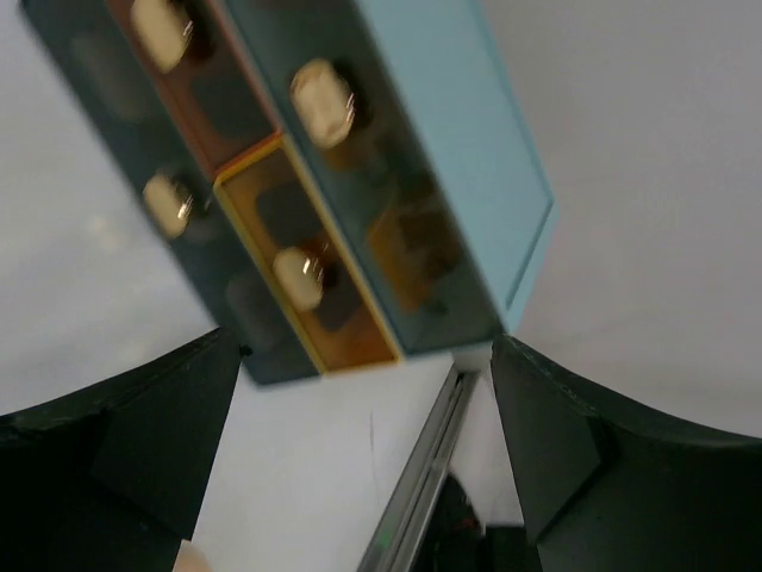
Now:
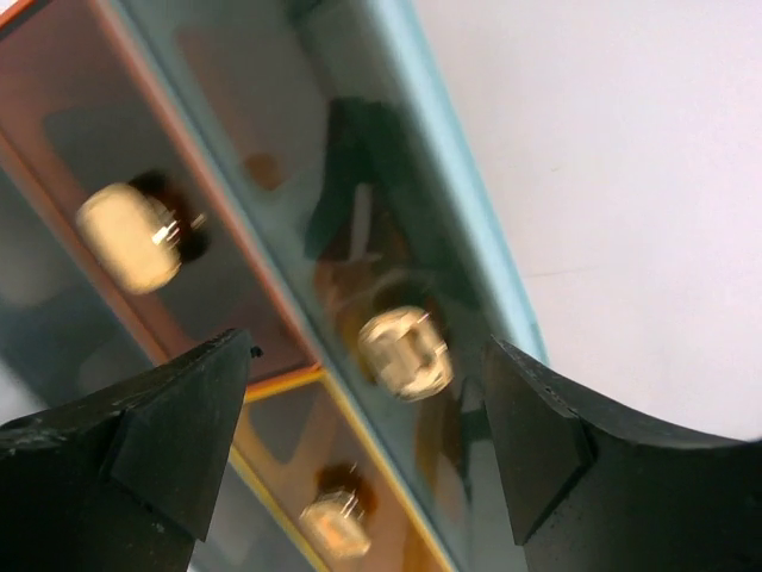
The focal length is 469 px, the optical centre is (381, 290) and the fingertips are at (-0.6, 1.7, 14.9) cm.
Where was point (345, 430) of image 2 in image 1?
[302, 192]
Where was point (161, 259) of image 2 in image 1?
[180, 45]
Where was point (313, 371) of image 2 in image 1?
[276, 137]
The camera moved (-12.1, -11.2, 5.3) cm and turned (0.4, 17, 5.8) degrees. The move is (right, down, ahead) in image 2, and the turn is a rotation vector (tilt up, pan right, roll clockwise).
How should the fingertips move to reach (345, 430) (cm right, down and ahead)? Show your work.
Same point in image 1: (302, 192)
Lens distortion: small
With the camera's turn undone = (302, 192) rotated by (-0.4, -17, -5.8) degrees = (136, 202)
Parallax in y = 202 - 430 = -228 px
Pixels from centre = 202 - 290 = -88 px
Depth = (focal length * move down - pixels from centre * move ahead) / parallax = (469 * (-11.2) - (-88) * 5.3) / (-228) = (-5252.8 - (-466.4)) / (-228) = -4786.4 / (-228) = 21.0 cm
Right of the camera = (x - centre x) * depth / focal length = (345 - 381) * 21.0 / 469 = -1.6 cm
Down from the camera = (y - centre y) * depth / focal length = (430 - 290) * 21.0 / 469 = 6.3 cm
Offset = (right, down, depth) - fingertips = (-1.6, 6.3, 21.0) - (-0.6, 1.7, 14.9) = (-1.0, 4.6, 6.1) cm
Would closing now pinch that exact spot? no
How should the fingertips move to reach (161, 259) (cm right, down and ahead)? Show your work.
Same point in image 1: (180, 45)
Lens distortion: small
With the camera's turn undone = (180, 45) rotated by (-0.4, -17, -5.8) degrees = (-45, 32)
Parallax in y = 32 - 259 = -227 px
Pixels from centre = 32 - 290 = -258 px
Depth = (focal length * move down - pixels from centre * move ahead) / parallax = (469 * (-11.2) - (-258) * 5.3) / (-227) = (-5252.8 - (-1367.4)) / (-227) = -3885.4 / (-227) = 17.1 cm
Right of the camera = (x - centre x) * depth / focal length = (161 - 381) * 17.1 / 469 = -8.0 cm
Down from the camera = (y - centre y) * depth / focal length = (259 - 290) * 17.1 / 469 = -1.1 cm
Offset = (right, down, depth) - fingertips = (-8.0, -1.1, 17.1) - (-0.6, 1.7, 14.9) = (-7.4, -2.8, 2.2) cm
Would closing now pinch that exact spot? no
